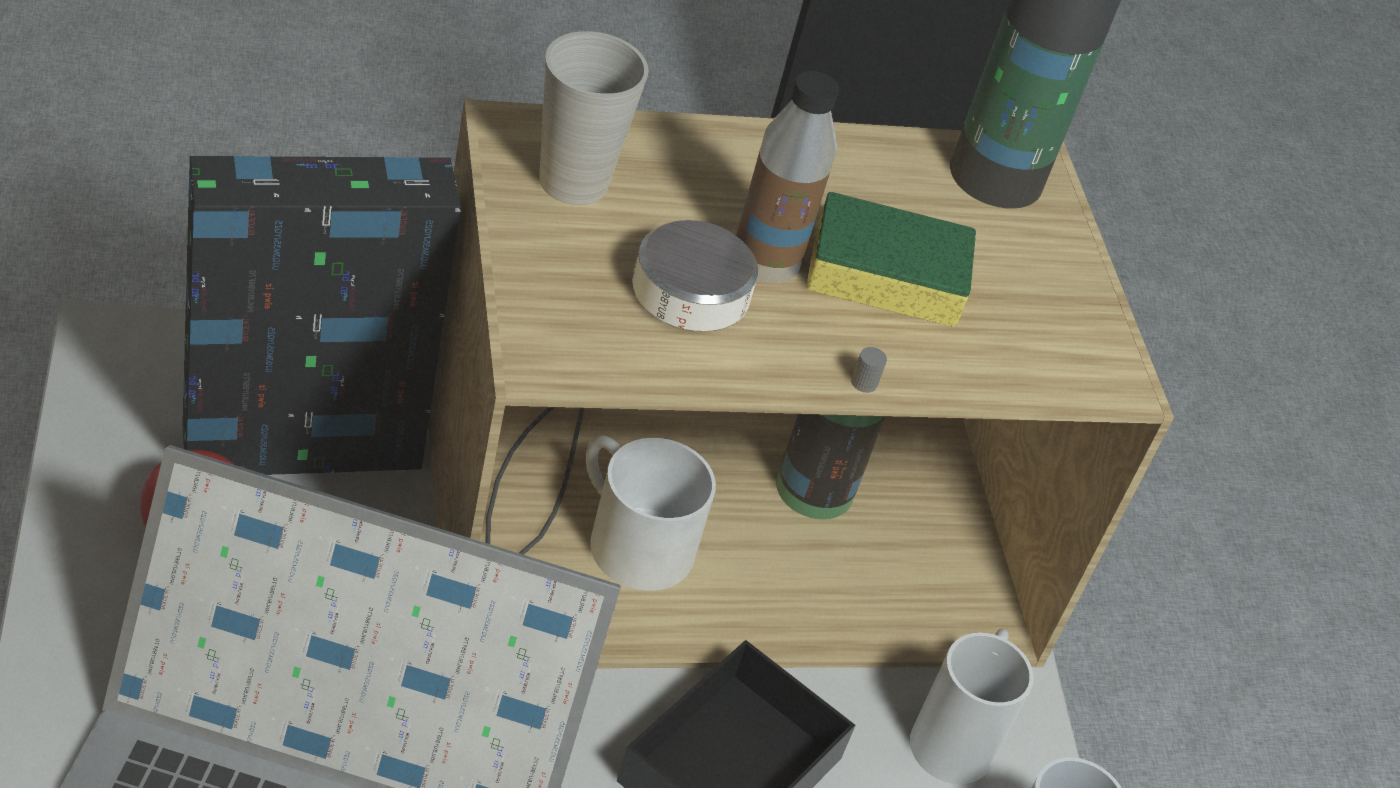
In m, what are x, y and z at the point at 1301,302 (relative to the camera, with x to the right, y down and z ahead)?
(0.918, -0.140, 3.172)

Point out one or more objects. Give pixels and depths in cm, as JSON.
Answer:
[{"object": "sponge", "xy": [892, 259], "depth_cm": 148.6}, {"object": "mug", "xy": [653, 491], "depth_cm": 170.0}]

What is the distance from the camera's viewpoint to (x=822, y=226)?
4.910 feet

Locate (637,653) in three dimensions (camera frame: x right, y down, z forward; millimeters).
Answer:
(-49, 202, 1616)

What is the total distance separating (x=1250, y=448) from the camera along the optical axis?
2.923 meters

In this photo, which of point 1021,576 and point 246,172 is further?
point 1021,576

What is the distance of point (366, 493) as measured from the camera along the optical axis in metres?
1.683

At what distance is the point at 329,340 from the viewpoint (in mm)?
1579

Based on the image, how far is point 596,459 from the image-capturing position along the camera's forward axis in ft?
5.544

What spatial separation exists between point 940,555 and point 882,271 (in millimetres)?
360

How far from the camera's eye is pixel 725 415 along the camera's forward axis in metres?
1.814

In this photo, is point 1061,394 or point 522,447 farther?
point 522,447

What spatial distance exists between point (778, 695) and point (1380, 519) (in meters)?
1.551

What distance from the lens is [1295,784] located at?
252.3 cm

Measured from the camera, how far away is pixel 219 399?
160.0 cm

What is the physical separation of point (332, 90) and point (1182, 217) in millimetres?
1326

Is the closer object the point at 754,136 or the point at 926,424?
the point at 754,136

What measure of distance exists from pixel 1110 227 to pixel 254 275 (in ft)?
6.413
